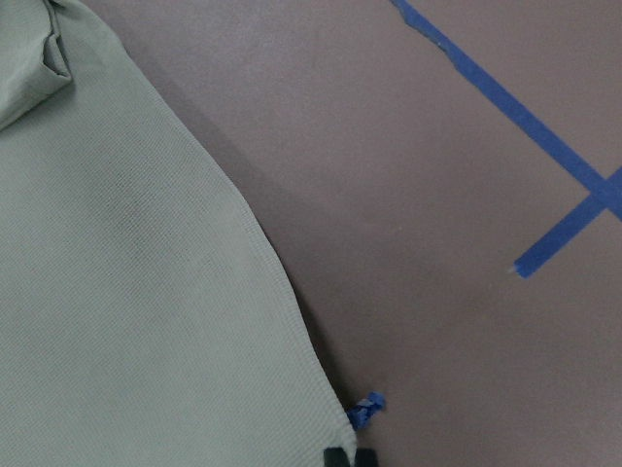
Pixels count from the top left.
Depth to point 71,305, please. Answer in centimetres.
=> 26.1
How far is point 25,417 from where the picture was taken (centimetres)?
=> 25.2
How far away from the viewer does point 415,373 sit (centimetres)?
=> 22.4
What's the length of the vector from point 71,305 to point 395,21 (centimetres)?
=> 25.0
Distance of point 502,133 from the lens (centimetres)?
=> 23.8
